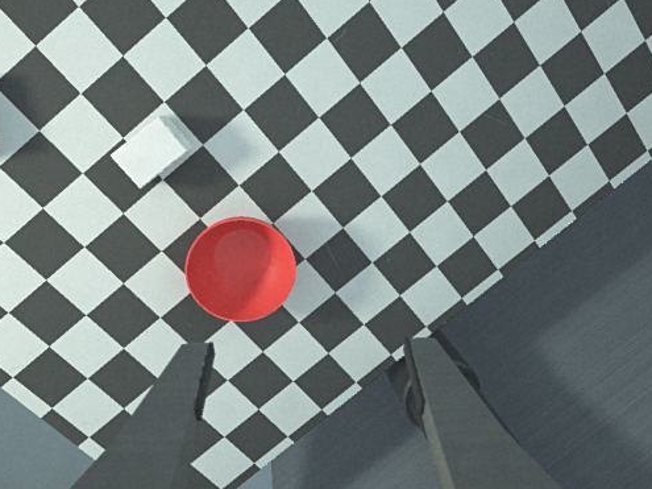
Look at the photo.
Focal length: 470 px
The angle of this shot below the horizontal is 71°.
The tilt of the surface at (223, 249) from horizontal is 1°.
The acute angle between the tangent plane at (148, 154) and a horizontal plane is 0°.
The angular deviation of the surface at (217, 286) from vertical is 38°.
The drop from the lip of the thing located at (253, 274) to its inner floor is 0.042 metres.
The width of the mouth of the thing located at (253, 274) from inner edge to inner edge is 0.096 metres.
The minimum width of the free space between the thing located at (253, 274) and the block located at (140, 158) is 0.061 metres.
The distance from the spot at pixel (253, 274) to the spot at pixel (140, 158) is 0.154 metres.
